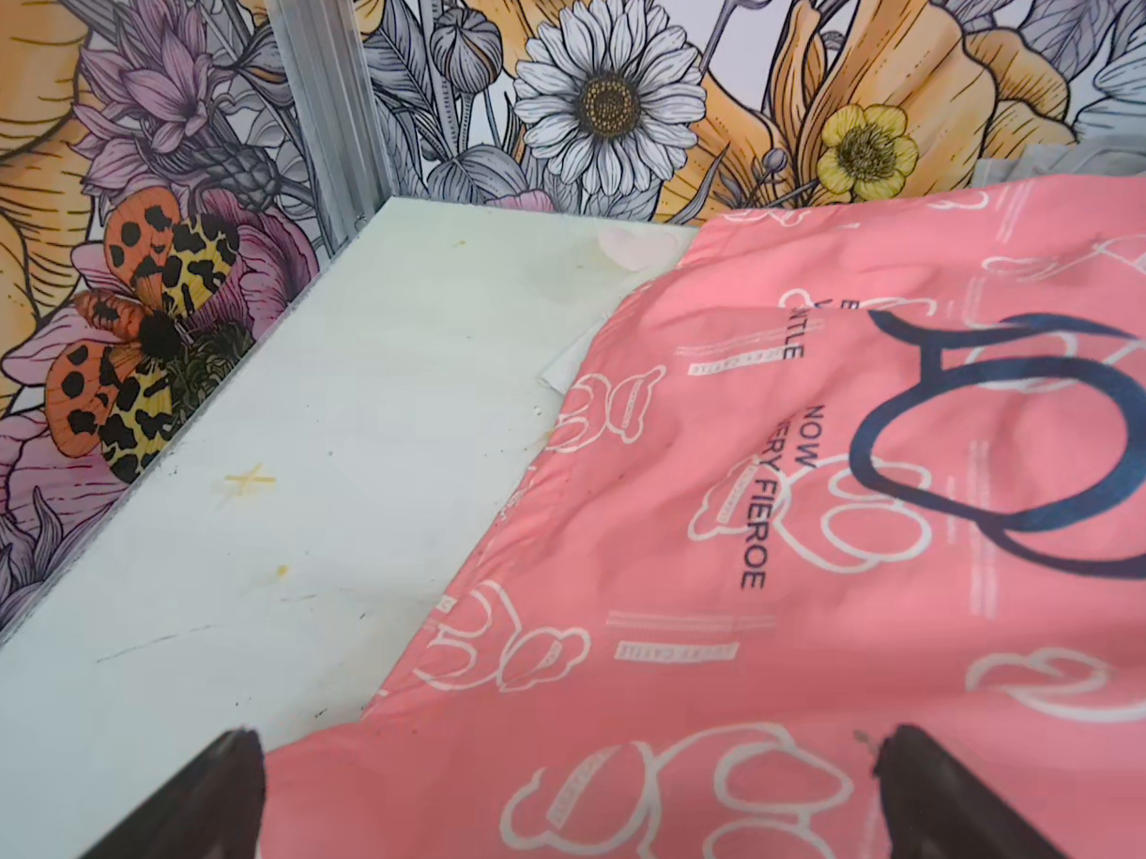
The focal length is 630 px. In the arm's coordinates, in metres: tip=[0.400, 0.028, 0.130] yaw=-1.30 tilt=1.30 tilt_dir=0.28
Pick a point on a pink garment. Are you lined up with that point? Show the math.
Pink garment: at (505, 849)
Spot straight below the gripper: (575, 857)
Error right in the image ≈ -0.014 m
Error up in the image ≈ 0.003 m
Image right, in the arm's axes = (cos(yaw), sin(yaw)) = (cos(-1.30), sin(-1.30)) = (0.267, -0.964)
Image up, in the arm's axes = (-sin(yaw), cos(yaw)) = (0.964, 0.267)
Move = error right × image right + error up × image up = -0.014 × (0.267, -0.964) + 0.003 × (0.964, 0.267) = (-0.001, 0.014) m
Goal = tip + move = (0.400, 0.028) + (-0.001, 0.014) = (0.399, 0.042) m
Length of the move = √((-0.001)² + 0.014²) = 0.014 m
Lined up (within 0.02 m)? 0.014 < 0.02, so yes
